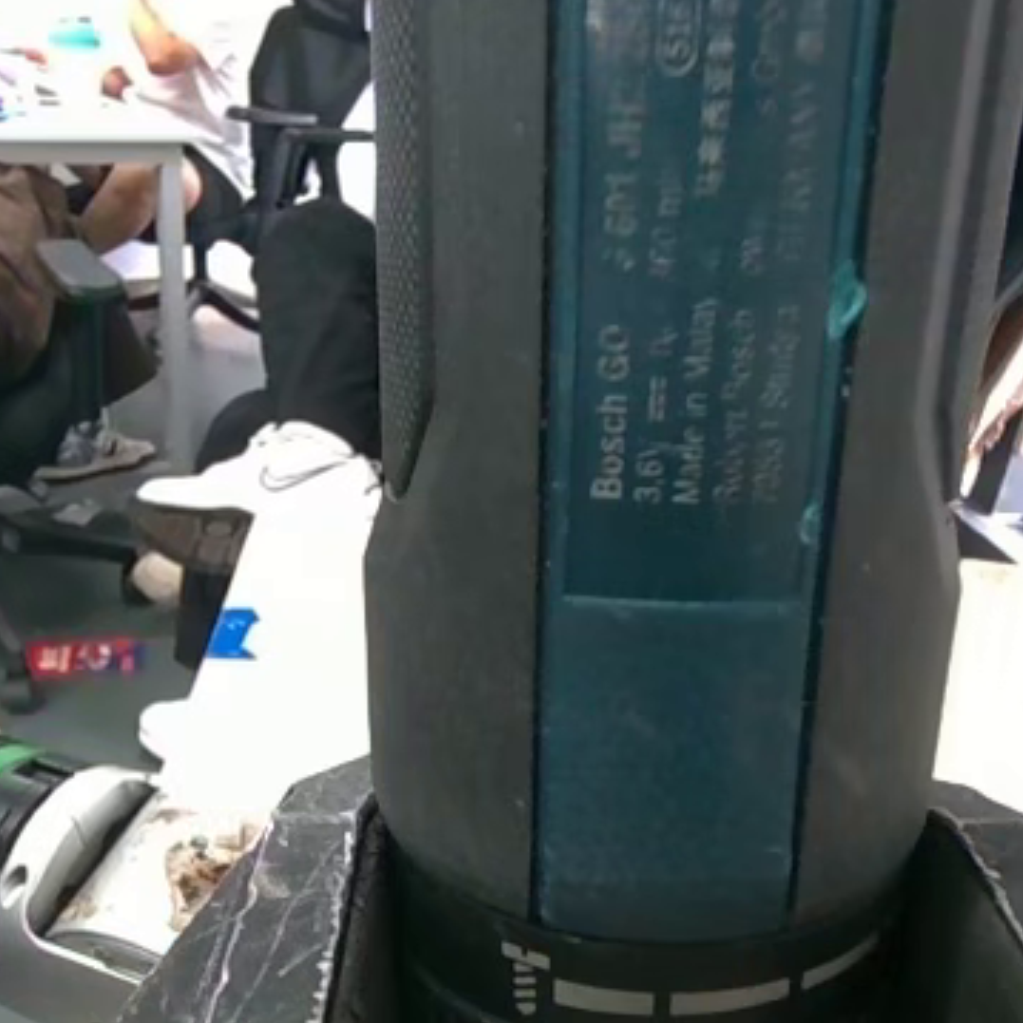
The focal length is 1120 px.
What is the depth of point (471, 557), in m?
0.063
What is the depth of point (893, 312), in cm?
5.8
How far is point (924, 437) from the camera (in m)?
0.061
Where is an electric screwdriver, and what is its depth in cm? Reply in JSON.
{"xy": [693, 220], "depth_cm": 5.5}
